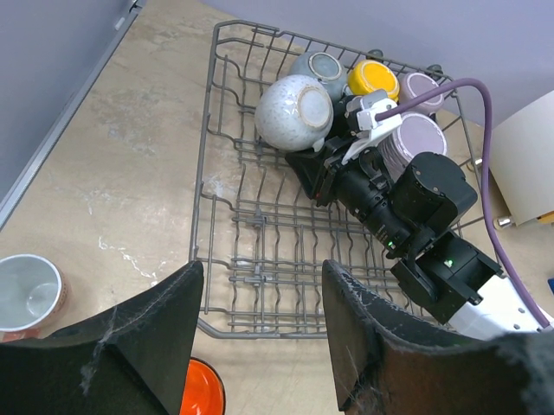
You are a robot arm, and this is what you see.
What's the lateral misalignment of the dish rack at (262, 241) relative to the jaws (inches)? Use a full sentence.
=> Relative to the jaws, the side-to-side position of the dish rack at (262, 241) is 0.7 in to the left.
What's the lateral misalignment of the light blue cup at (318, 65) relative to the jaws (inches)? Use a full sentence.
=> Relative to the jaws, the side-to-side position of the light blue cup at (318, 65) is 2.6 in to the right.
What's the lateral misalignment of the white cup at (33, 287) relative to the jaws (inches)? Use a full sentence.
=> Relative to the jaws, the side-to-side position of the white cup at (33, 287) is 10.5 in to the left.
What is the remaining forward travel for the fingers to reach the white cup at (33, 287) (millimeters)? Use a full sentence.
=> Looking down the gripper's axis, the fingertips are behind the white cup at (33, 287) by 106 mm.
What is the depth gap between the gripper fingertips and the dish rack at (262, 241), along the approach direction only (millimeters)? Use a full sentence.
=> In the gripper's forward direction, the gap from the tips to the dish rack at (262, 241) measures 208 mm.
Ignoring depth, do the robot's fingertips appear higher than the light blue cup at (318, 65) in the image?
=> No.
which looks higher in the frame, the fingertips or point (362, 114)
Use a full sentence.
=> Point (362, 114) is higher in the frame.
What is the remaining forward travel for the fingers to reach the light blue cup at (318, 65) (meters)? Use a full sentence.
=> The fingertips would draw level with the light blue cup at (318, 65) after a forward move of 0.421 m.
